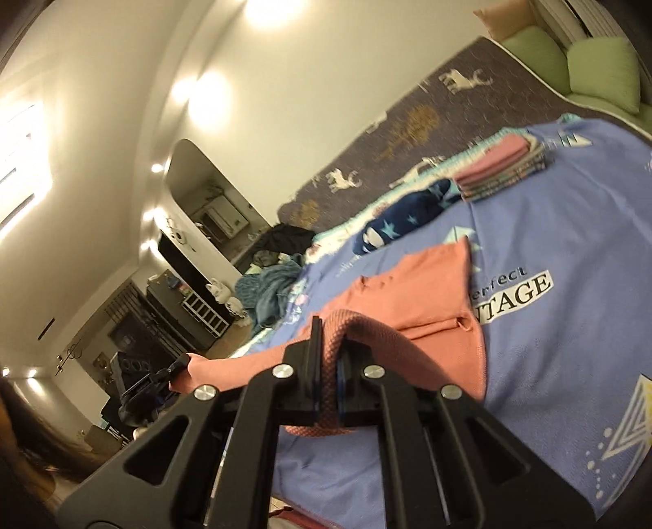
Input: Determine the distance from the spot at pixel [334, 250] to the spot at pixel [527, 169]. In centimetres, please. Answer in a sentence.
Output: The spot at pixel [527, 169] lies at a distance from the spot at pixel [334, 250] of about 96 centimetres.
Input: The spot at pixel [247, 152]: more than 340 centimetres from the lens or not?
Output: Nope.
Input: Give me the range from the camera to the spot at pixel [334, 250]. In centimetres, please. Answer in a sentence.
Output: From where the picture was taken, the spot at pixel [334, 250] is about 124 centimetres away.
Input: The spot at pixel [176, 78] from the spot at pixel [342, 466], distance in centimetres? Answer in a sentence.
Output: The direct distance between the spot at pixel [176, 78] and the spot at pixel [342, 466] works out to 269 centimetres.
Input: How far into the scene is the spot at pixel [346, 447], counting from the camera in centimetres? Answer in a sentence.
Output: By my estimate, the spot at pixel [346, 447] is 23 centimetres from the camera.
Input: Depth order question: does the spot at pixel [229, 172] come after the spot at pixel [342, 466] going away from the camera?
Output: Yep.
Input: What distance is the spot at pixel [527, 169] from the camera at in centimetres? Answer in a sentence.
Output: The spot at pixel [527, 169] lies at roughly 36 centimetres from the camera.
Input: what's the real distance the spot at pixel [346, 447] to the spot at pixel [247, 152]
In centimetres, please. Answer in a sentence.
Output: From the spot at pixel [346, 447] to the spot at pixel [247, 152] it is 219 centimetres.
